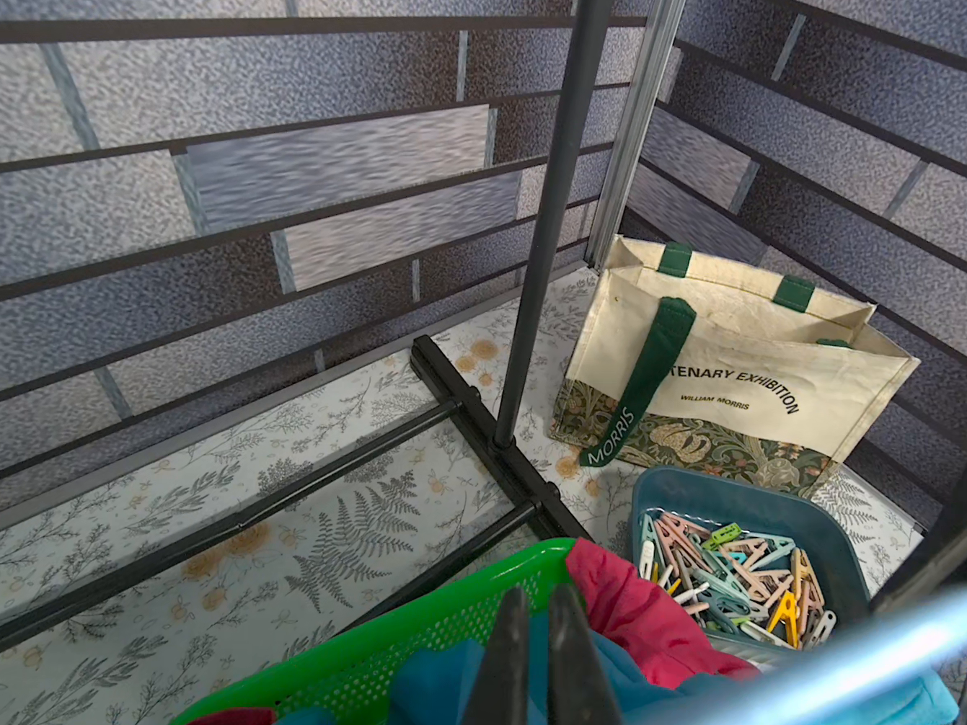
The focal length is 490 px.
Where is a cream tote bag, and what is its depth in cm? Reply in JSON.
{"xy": [733, 372], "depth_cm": 51.8}
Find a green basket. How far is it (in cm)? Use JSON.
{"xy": [339, 675], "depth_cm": 35.7}
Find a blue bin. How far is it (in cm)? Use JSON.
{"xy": [714, 501], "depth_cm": 56.4}
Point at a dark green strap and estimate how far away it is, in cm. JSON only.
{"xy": [676, 315], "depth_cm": 49.4}
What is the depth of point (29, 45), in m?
0.333
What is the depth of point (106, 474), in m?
0.518
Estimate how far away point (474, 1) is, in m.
0.537
